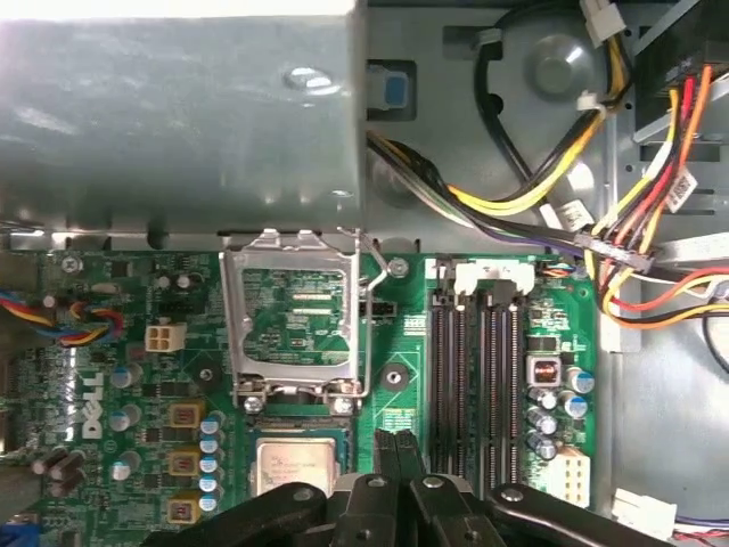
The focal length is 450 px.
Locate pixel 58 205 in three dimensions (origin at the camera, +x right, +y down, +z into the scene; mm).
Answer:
(-90, -23, 132)

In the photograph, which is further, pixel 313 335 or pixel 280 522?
pixel 313 335

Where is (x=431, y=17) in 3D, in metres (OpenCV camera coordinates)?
(0.029, -0.112, 0.190)

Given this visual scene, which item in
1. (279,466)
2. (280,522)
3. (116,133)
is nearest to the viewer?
(116,133)

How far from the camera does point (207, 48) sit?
0.151 feet

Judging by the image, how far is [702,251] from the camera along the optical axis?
13.8 centimetres

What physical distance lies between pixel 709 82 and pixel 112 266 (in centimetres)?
21.7

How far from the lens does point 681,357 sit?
0.193 metres

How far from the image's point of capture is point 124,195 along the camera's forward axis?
0.386 ft

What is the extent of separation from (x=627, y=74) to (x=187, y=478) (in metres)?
0.237

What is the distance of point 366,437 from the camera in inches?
7.01

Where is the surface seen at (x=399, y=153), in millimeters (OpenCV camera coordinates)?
(13, -47, 164)

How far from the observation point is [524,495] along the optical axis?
4.05 inches

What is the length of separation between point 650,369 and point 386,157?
0.145 m

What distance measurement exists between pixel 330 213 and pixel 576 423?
0.127 m

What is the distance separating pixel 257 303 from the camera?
0.180 metres

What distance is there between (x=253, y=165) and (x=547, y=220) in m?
0.134

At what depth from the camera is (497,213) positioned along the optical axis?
6.01 inches

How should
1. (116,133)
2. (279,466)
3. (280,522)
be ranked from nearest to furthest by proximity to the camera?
(116,133)
(280,522)
(279,466)

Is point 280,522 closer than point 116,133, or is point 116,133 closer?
point 116,133

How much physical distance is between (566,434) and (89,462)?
191 mm

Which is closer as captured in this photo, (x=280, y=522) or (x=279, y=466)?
(x=280, y=522)

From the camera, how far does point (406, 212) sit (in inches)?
7.42
